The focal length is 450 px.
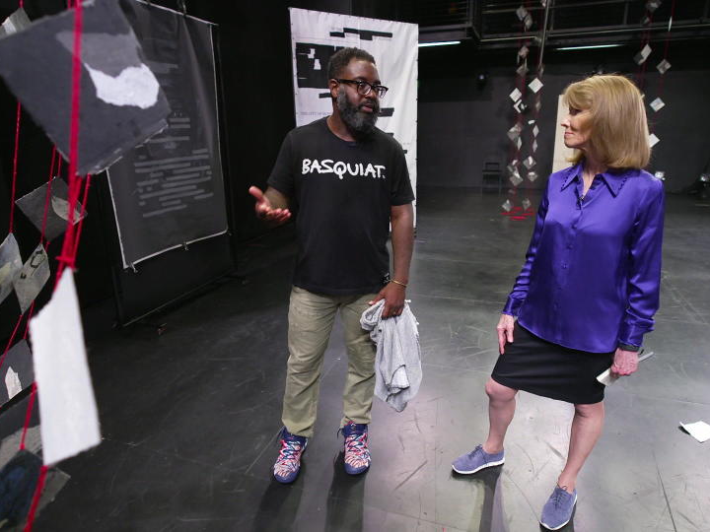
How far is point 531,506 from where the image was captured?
160cm

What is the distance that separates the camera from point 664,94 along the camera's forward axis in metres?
8.13

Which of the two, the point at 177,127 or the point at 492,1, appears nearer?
the point at 177,127

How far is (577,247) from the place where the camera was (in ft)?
4.17

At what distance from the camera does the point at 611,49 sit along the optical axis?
8041 mm

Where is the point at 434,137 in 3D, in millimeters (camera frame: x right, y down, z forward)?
(1733, -2797, 9816)

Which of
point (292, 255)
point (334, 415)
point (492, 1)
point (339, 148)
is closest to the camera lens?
point (339, 148)

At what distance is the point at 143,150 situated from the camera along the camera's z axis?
2800 millimetres

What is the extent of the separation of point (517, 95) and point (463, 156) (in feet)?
11.1

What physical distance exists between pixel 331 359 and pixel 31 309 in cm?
155

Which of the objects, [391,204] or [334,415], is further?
[334,415]

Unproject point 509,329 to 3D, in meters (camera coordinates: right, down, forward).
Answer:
(0.52, 0.22, 1.52)

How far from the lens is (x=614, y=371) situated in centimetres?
132

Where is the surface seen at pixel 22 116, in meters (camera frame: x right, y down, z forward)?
(-1.95, -0.88, 2.74)

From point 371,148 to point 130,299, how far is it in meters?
2.23

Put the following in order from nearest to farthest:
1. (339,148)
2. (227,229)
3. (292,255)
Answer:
(339,148)
(227,229)
(292,255)

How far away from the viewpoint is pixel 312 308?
1.59 m

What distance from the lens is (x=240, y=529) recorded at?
5.04 ft

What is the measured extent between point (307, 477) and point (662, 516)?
1268 mm

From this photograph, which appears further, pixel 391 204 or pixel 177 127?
pixel 177 127

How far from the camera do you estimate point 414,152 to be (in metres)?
4.96

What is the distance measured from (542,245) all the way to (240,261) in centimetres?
348

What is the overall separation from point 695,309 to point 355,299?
298 cm
